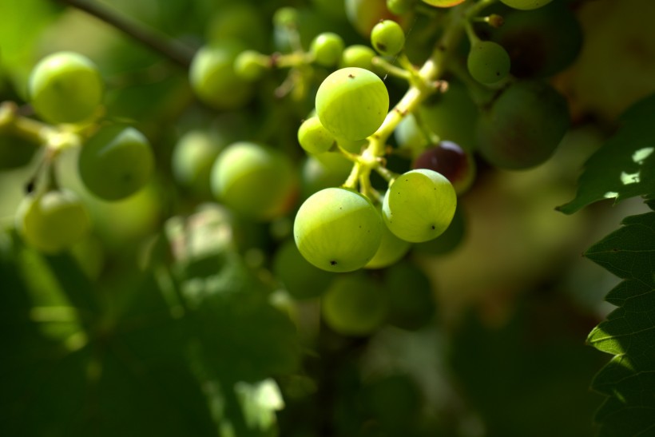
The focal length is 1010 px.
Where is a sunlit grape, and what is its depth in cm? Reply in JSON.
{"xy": [338, 230], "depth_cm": 14.4}
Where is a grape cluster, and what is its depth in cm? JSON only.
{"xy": [96, 160], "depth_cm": 18.1}
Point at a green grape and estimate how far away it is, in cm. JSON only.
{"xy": [522, 125], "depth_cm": 16.2}
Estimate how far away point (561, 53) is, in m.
0.17
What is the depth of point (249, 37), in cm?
22.1
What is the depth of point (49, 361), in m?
0.21
